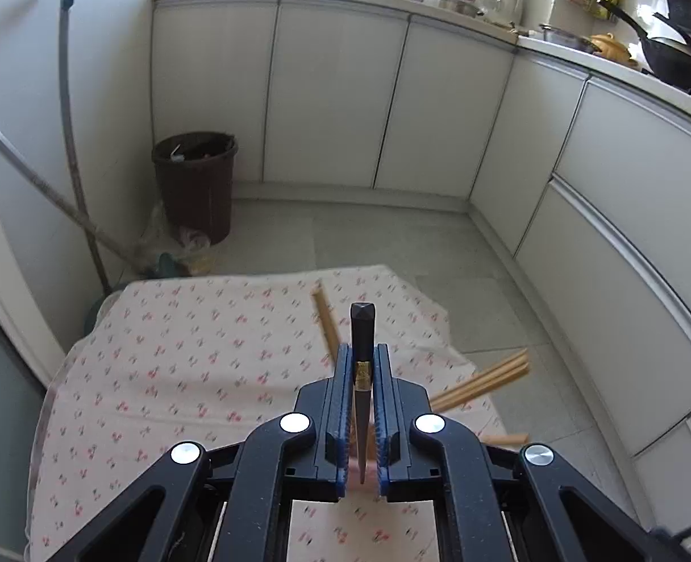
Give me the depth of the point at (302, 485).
I'd estimate 6.7 centimetres.
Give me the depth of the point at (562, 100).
I'd estimate 75.7 centimetres.
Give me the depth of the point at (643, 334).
I'd estimate 55.0 centimetres.
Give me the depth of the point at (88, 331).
I'd estimate 63.7 centimetres.
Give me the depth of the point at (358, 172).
I'd estimate 121.1 centimetres.
